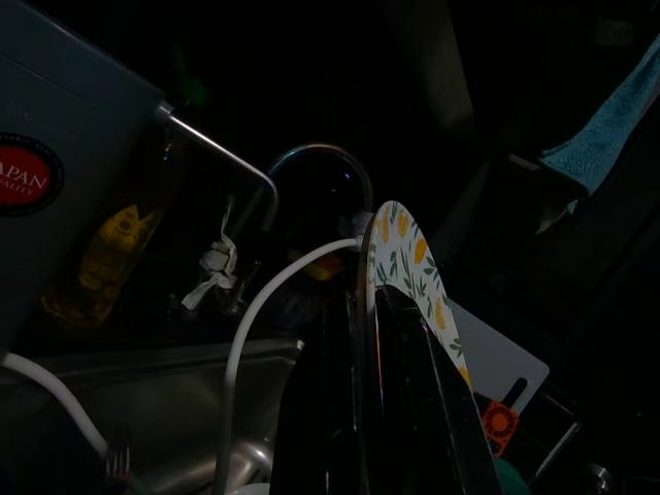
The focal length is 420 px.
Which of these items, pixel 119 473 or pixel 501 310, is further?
pixel 501 310

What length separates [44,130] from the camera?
21.9 centimetres

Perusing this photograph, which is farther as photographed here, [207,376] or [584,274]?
[584,274]

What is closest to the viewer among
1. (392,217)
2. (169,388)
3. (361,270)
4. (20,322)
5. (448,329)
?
(361,270)

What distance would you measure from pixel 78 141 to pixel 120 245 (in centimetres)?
17.2

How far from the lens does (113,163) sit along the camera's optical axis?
0.26 m

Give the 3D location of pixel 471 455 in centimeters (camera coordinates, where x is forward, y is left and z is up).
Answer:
(6.2, -2.0, -3.1)

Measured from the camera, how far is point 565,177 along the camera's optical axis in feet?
1.52

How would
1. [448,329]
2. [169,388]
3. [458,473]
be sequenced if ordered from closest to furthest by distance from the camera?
1. [458,473]
2. [448,329]
3. [169,388]

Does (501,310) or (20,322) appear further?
(501,310)

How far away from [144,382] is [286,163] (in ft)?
0.99

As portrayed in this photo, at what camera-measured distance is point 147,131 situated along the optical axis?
0.923 feet

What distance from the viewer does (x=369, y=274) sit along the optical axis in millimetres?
110

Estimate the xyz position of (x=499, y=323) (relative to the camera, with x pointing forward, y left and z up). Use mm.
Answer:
(917, -361, -170)

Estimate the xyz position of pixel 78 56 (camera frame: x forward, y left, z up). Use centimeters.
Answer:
(21.3, 13.4, 9.9)

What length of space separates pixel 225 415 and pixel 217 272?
0.21 m

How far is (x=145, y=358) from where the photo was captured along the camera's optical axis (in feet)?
1.51

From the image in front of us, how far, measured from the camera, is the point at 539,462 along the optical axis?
0.82 metres

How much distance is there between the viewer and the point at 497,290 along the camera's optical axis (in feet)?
3.08

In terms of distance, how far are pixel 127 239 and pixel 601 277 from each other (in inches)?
35.10

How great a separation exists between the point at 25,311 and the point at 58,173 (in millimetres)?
114

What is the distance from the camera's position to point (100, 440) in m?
0.38

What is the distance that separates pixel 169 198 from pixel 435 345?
359 millimetres
